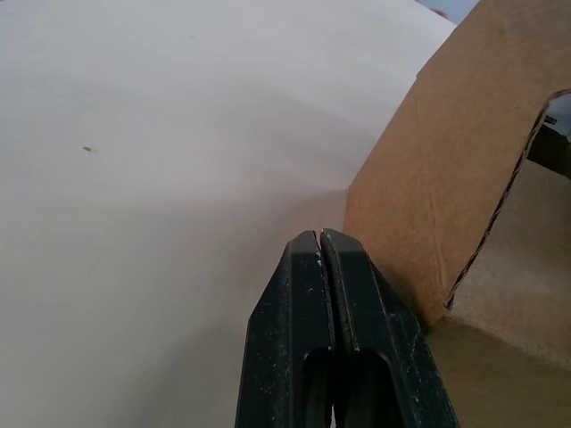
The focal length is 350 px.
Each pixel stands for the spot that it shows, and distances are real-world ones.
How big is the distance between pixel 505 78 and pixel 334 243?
1.91 inches

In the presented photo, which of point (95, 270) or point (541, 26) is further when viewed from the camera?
point (95, 270)

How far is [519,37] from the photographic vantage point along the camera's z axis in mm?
71

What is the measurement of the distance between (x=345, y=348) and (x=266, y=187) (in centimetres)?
9.1

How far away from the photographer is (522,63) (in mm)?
67

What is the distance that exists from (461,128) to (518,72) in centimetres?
1.5

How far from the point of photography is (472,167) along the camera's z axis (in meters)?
0.069

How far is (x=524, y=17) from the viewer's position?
0.236 feet

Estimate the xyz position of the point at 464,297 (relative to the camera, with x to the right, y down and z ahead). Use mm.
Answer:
(31, 15, 61)

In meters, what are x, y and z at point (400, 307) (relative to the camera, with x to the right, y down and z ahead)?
(0.021, 0.017, 0.064)

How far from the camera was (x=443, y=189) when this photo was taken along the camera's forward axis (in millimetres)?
75

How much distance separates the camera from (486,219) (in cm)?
6.0

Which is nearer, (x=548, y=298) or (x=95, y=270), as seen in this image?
(x=548, y=298)

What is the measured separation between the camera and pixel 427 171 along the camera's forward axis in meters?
0.084

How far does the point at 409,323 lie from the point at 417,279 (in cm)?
1.3

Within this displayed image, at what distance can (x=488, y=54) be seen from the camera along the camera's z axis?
8.0 cm

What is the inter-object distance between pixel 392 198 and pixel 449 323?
4.3 centimetres

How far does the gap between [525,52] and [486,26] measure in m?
0.023

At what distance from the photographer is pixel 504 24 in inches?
3.07

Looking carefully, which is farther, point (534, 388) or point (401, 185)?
point (401, 185)

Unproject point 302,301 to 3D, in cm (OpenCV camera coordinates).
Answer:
(0.3, 1.6, 6.4)
